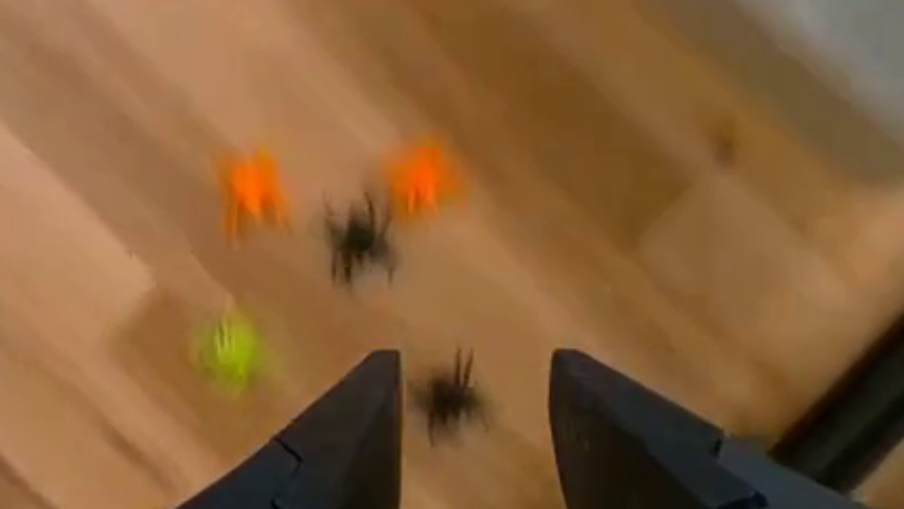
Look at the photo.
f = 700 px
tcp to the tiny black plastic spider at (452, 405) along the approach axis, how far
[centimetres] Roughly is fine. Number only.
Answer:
12
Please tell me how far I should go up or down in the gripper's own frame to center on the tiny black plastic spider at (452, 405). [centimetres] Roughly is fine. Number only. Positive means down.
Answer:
8
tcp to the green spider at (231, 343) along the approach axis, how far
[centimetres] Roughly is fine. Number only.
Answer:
13
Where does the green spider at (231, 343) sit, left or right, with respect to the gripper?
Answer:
left
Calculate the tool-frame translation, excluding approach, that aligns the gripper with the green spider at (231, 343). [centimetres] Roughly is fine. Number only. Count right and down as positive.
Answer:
[-8, 6]
